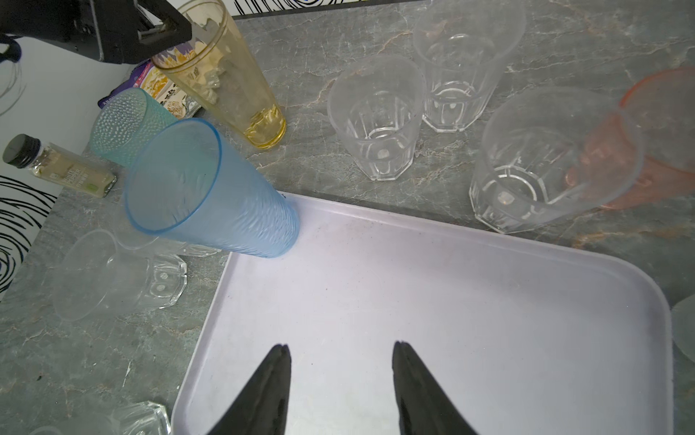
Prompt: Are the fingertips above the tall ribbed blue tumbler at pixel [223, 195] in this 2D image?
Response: No.

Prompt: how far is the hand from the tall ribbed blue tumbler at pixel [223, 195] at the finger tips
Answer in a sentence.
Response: The gap between the jaw tips and the tall ribbed blue tumbler at pixel [223, 195] is about 0.122 metres.

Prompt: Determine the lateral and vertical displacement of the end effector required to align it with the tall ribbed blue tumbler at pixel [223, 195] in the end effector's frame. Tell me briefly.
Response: The gripper should go 0.080 metres left and 0.027 metres up.

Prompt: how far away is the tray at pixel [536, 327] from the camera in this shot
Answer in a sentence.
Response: The distance from the camera to the tray at pixel [536, 327] is 0.199 metres.

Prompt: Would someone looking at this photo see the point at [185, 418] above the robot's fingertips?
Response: No.

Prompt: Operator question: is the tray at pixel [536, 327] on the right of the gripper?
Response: yes

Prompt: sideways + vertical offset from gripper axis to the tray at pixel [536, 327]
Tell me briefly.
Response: Shift 0.160 metres right and 0.077 metres down.

